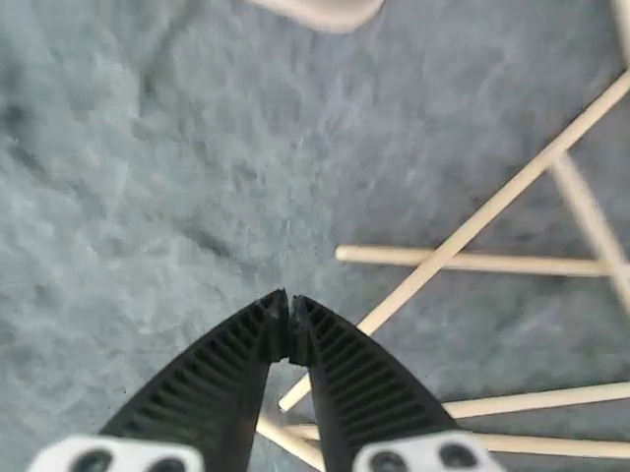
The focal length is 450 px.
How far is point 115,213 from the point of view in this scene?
163mm

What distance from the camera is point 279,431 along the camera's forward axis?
0.572ft

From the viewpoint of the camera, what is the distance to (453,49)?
0.162 m

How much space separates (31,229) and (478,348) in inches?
6.81

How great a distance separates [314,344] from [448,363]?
0.285 feet

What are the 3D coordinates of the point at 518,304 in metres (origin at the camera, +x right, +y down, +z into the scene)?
(0.080, 0.028, 0.173)

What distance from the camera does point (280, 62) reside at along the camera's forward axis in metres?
0.160

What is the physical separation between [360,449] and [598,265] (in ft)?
0.454

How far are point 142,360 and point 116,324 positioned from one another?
16mm

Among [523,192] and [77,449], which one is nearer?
[77,449]

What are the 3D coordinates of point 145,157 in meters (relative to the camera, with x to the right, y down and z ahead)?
(-0.060, -0.027, 0.161)

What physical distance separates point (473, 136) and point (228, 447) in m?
0.135

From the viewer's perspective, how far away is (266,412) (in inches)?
6.84

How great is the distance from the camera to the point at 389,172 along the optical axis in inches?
6.53

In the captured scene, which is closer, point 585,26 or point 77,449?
point 77,449

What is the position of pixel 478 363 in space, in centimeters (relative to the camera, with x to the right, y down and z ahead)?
(6.5, 5.1, 17.5)

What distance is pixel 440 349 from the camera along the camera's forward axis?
0.569 ft

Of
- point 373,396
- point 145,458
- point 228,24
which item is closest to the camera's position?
point 145,458

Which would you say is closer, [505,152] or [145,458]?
[145,458]

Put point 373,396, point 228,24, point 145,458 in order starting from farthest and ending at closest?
point 228,24, point 373,396, point 145,458

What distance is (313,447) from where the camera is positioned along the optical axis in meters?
0.176

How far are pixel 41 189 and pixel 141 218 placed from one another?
1.43 inches

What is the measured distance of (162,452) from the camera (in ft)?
0.236
